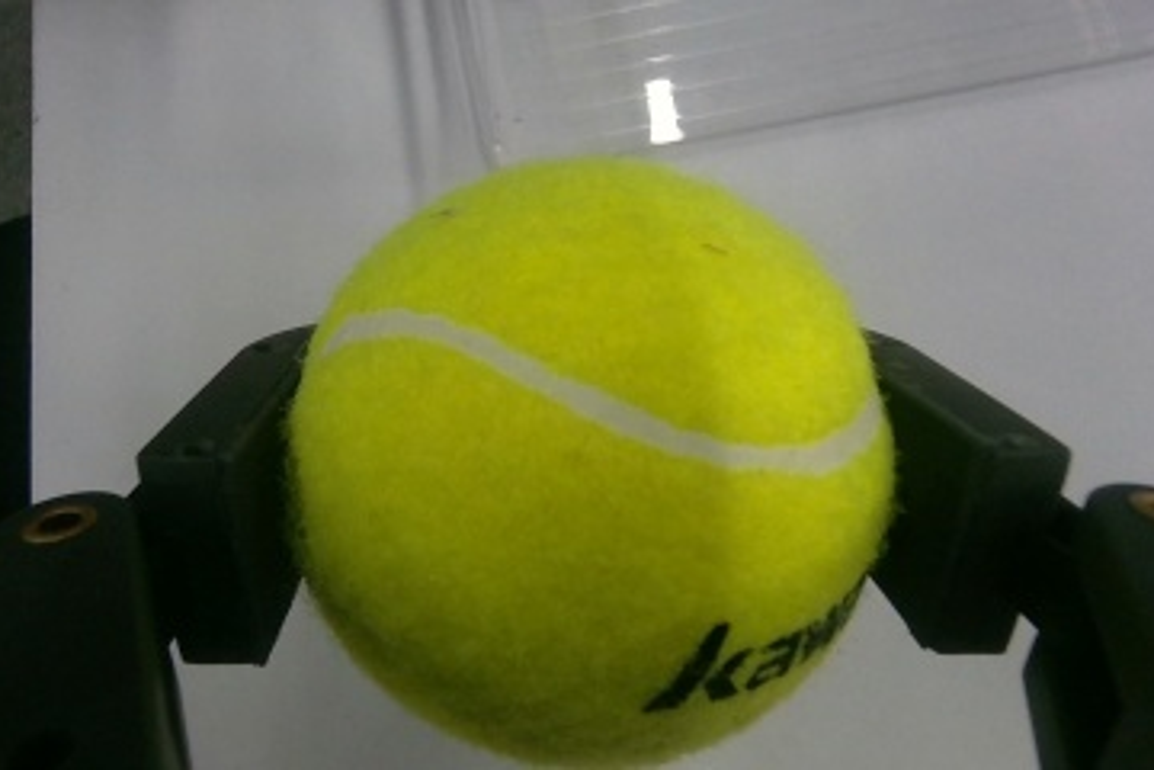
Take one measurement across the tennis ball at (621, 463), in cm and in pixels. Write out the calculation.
True span ≈ 6.5 cm
Opposite edges: (293, 463), (889, 463)
Span in pixels = 889 - 293 = 596 px
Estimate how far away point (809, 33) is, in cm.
21.3
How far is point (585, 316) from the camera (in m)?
0.07
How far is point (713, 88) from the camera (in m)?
0.21
